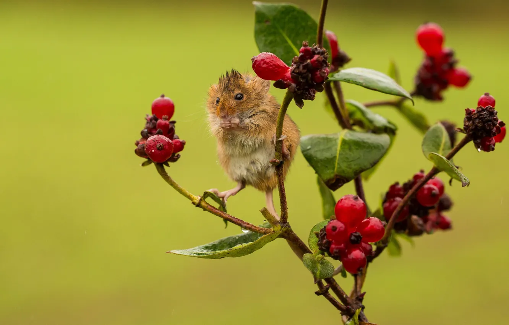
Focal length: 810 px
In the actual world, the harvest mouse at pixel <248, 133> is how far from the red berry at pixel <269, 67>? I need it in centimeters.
The 3D distance between the harvest mouse at pixel <248, 133> and the red berry at pixel <269, 67> comes to 8.3 centimetres.
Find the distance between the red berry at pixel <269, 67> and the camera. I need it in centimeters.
The range from the camera to the red berry at pixel <269, 67> is 27.8 centimetres.
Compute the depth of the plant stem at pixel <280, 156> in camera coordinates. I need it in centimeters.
As far as I can tell, the plant stem at pixel <280, 156> is 28.7 centimetres from the camera.
